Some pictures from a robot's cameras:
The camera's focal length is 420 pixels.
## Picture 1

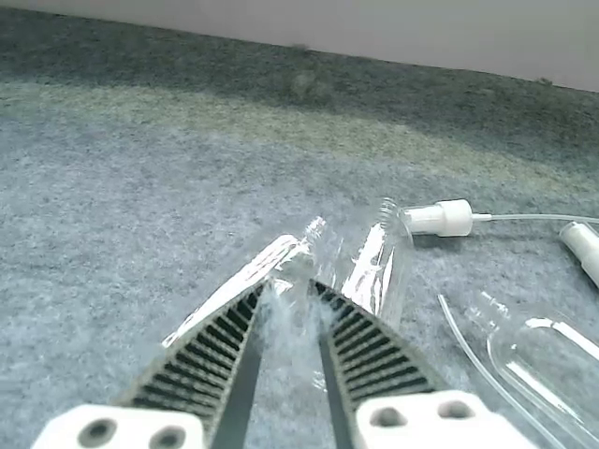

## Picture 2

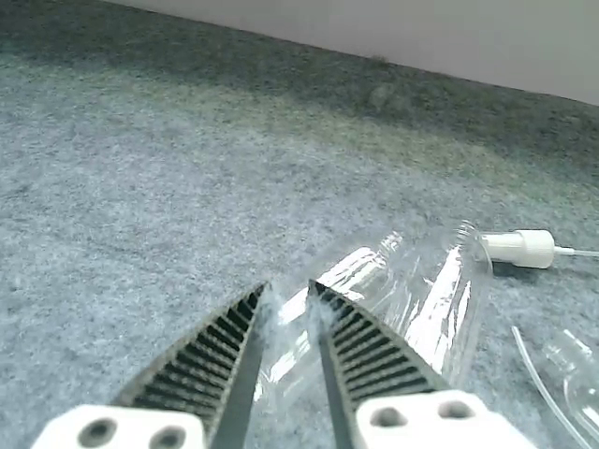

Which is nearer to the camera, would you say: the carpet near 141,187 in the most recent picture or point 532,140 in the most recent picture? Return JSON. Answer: {"result": "carpet near 141,187 in the most recent picture"}
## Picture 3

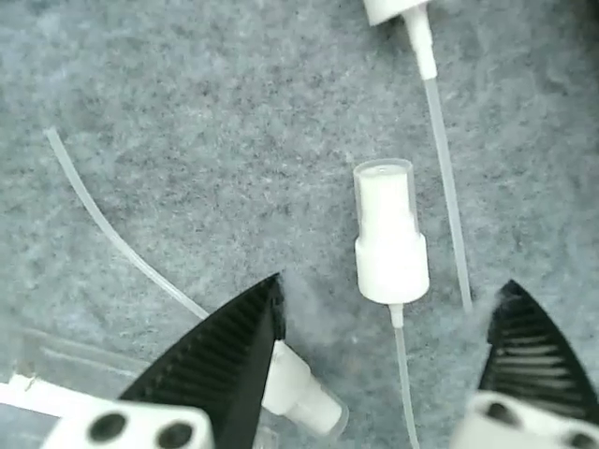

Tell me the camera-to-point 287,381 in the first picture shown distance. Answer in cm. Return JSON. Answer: {"result_cm": 20.0}
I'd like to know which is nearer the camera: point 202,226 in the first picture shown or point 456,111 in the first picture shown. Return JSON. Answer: {"result": "point 202,226 in the first picture shown"}
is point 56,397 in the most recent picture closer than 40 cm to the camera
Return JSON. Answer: {"result": true}
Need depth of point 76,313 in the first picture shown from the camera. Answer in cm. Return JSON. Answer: {"result_cm": 21.4}
